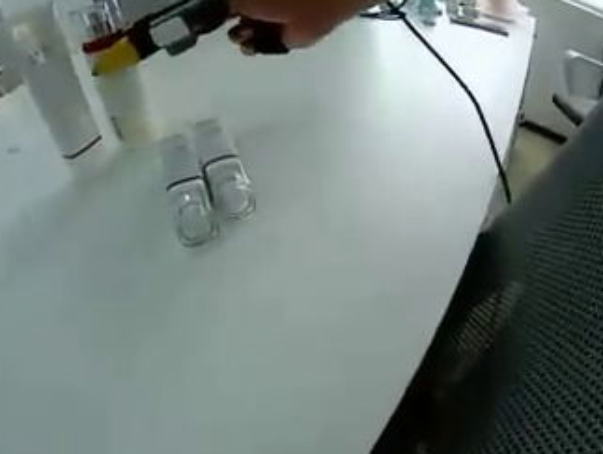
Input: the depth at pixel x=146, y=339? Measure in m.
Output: The camera is 0.202 metres from pixel x=146, y=339.
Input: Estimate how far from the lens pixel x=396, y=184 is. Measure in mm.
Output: About 300 millimetres.
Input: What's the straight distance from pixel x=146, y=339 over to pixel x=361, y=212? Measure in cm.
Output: 16.4 centimetres
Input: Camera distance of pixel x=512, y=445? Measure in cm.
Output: Somewhere near 12.6 centimetres.
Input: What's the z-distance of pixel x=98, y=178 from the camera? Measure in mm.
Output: Approximately 348 millimetres.
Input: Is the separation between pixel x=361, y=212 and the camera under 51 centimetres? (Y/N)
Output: Y
